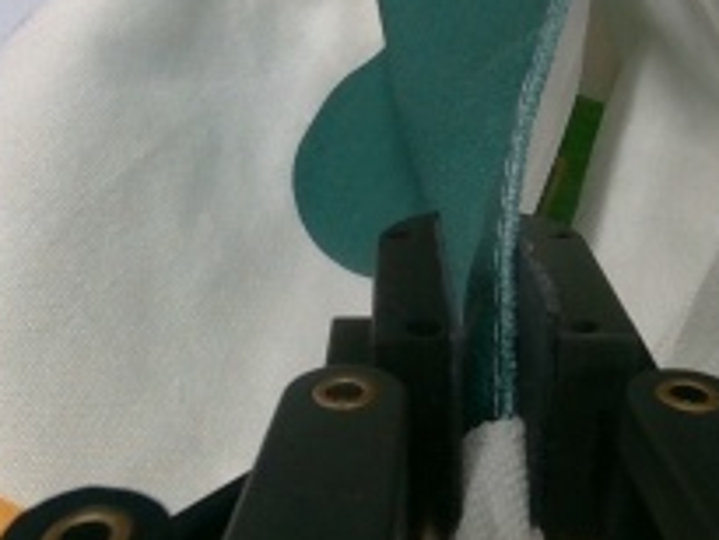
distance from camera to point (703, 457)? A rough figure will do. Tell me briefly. Maybe 64 millimetres.
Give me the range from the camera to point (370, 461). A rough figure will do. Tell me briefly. Roughly 67 millimetres from the viewpoint.
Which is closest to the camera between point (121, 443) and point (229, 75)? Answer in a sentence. It's point (121, 443).
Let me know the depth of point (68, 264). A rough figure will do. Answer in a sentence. It's roughly 160 millimetres from the lens.
